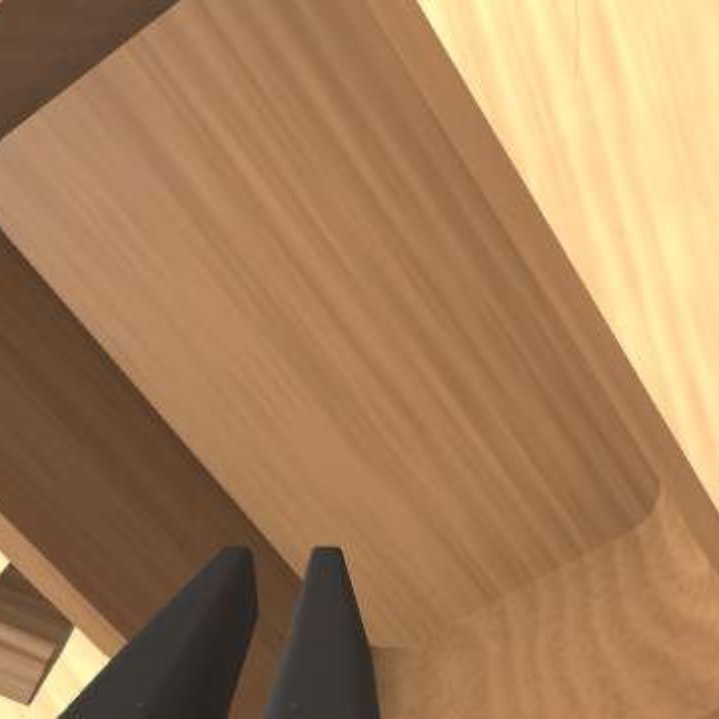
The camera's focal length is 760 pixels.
### Lining up with the bin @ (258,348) — what's the left/right and up/down move for the gripper? [m] Leave out the unit. Use signs: + is right and up.
(-0.024, 0.008)

### Lining up with the cube @ (10,640) — what's the left/right and up/down move for the gripper? [m] Leave out the unit. Use signs: + is right and up.
(-0.096, -0.073)

### Lining up with pixel (466,310) — what's the left/right and up/down move for the gripper? [m] Leave out the unit. Positive means right and up.
(0.033, 0.019)

### Give the along-axis distance from the fingertip plane to the cube @ (10,640). [m] Leave out the unit.
0.068

### Still short of the bin after the jaws advance 0.2 meters straight ahead?
no

